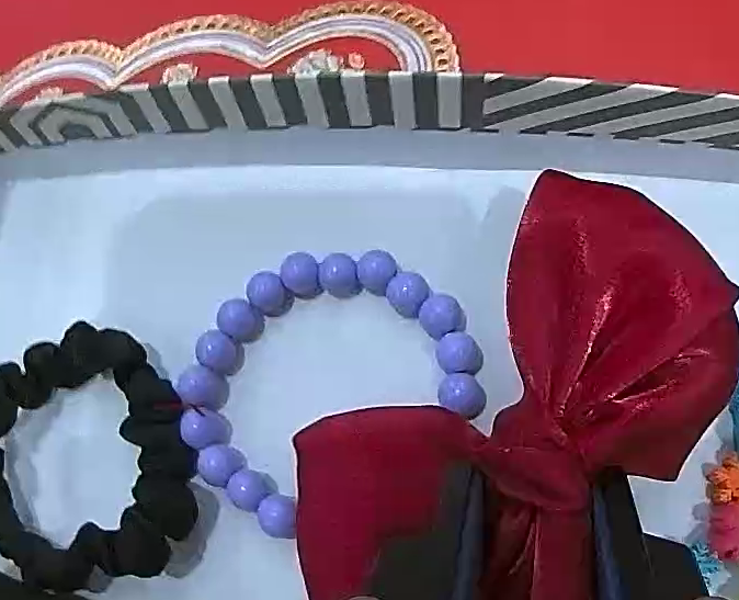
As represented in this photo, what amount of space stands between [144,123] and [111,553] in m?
0.10

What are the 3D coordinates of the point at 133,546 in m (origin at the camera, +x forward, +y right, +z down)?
(0.137, -0.055, 0.052)

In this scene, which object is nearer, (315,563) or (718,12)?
(315,563)

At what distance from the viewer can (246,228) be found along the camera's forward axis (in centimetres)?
17.0

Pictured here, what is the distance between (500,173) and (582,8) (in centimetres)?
6.9

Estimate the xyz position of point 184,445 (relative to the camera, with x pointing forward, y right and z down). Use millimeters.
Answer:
(147, -43, 32)

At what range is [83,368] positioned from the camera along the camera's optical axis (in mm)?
156

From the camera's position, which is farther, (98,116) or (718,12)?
(718,12)

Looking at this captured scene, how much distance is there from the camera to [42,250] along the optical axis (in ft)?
0.58

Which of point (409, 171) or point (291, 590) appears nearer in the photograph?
point (291, 590)

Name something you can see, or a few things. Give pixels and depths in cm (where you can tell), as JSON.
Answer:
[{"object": "black scrunchie", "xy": [72, 454], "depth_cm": 15.9}, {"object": "full purple bead bracelet", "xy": [336, 368]}, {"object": "shiny red bow", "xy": [599, 368], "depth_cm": 11.3}]

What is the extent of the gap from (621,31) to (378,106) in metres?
0.09

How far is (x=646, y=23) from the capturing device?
0.595ft

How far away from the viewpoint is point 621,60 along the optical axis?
177 millimetres

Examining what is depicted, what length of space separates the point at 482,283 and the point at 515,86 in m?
0.05

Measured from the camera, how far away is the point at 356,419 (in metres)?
0.13

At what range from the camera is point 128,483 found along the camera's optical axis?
0.15 m

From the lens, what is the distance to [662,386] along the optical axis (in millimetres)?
113
